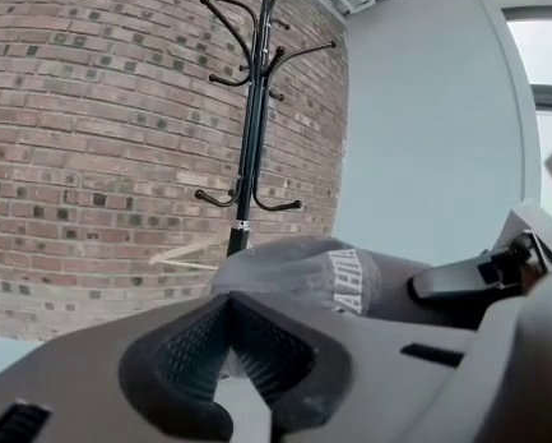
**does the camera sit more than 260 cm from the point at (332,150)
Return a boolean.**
false

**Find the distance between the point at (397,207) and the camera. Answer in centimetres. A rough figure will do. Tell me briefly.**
The camera is separated from the point at (397,207) by 110 cm.

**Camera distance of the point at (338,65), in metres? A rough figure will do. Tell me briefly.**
The range from the camera to the point at (338,65) is 1.15 m.

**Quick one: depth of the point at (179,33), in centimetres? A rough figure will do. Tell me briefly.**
Relative to the camera, the point at (179,33) sits at a depth of 47 cm.

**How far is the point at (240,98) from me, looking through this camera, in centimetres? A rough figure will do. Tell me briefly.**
The point at (240,98) appears at a camera distance of 71 cm.

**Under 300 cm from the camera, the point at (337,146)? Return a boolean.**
true

